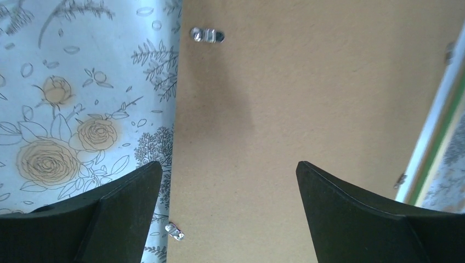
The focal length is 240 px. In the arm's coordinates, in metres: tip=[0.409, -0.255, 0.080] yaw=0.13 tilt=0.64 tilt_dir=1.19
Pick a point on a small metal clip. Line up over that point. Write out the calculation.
Small metal clip: at (209, 35)
Going straight down, the gripper lands at: (211, 140)
Gap right in the image ≈ 0.000 m
Gap up in the image ≈ 0.079 m
Image right, in the arm's axes = (cos(yaw), sin(yaw)) = (cos(0.13), sin(0.13)) = (0.992, 0.130)
Image up, in the arm's axes = (-sin(yaw), cos(yaw)) = (-0.130, 0.992)
Move = gap right × image right + gap up × image up = 0.000 × (0.992, 0.130) + 0.079 × (-0.130, 0.992) = (-0.010, 0.078) m
New position = tip + move = (0.409, -0.255) + (-0.010, 0.078) = (0.399, -0.177) m
Length of the move = √((-0.010)² + 0.078²) = 0.079 m
Lined up already (within 0.02 m)? 0.079 ≥ 0.02, so no
